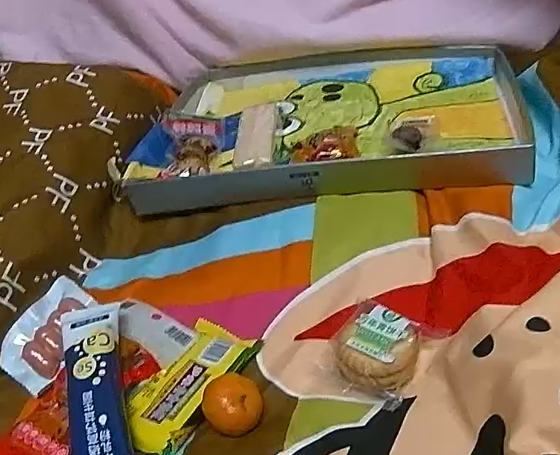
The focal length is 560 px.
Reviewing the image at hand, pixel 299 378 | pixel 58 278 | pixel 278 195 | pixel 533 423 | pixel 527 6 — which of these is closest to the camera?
pixel 533 423

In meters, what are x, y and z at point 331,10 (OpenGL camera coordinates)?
(0.054, 0.257, -0.627)

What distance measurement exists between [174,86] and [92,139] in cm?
17.9

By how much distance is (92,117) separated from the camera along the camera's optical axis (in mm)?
546

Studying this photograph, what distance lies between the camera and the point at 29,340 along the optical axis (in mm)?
387

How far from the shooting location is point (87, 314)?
0.379m

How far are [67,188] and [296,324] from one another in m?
0.251

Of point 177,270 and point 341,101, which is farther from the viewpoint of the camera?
point 341,101

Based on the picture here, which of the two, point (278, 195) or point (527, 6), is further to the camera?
point (527, 6)

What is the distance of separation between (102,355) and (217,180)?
18.8 centimetres

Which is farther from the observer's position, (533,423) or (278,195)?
(278,195)

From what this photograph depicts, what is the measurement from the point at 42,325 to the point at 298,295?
197 millimetres

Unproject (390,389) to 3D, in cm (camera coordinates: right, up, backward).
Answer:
(6.6, -9.8, -32.7)

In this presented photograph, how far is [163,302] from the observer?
1.382 feet

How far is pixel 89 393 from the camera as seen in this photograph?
32.1 cm

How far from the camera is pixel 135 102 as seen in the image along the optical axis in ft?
1.932

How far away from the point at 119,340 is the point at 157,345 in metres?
0.029

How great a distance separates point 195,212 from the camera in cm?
51.1

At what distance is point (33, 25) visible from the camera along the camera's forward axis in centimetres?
66.2

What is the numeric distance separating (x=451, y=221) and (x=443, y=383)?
13.8 cm

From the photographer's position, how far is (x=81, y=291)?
429mm

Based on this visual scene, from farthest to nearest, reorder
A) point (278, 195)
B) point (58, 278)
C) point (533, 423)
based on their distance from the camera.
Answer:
1. point (278, 195)
2. point (58, 278)
3. point (533, 423)

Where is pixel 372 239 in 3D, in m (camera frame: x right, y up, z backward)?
(0.068, -0.008, -0.416)
